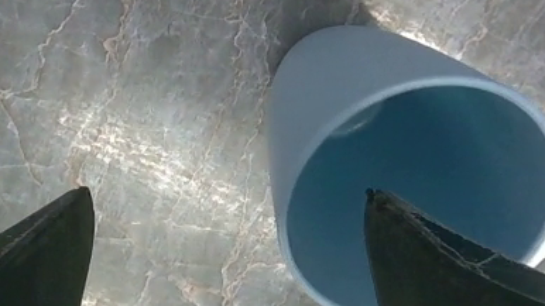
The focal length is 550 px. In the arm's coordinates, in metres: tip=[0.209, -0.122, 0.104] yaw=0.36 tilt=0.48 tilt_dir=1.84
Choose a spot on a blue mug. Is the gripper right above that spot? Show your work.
Blue mug: at (352, 110)
Going straight down, the gripper lands at: (217, 94)
Error right in the image ~ 0.030 m
Error up in the image ~ 0.031 m (measured parallel to the ground, though from here the point appears below the landing spot)
Image right, in the arm's axes = (cos(yaw), sin(yaw)) = (cos(0.36), sin(0.36)) = (0.936, 0.352)
Image up, in the arm's axes = (-sin(yaw), cos(yaw)) = (-0.352, 0.936)
Move = error right * image right + error up * image up = 0.030 * (0.936, 0.352) + 0.031 * (-0.352, 0.936) = (0.017, 0.040) m
Goal = tip + move = (0.209, -0.122) + (0.017, 0.040) = (0.226, -0.082) m
Distance to move = sqrt(0.017**2 + 0.040**2) = 0.043 m
Lined up (within 0.02 m)? 0.043 >= 0.02, so no
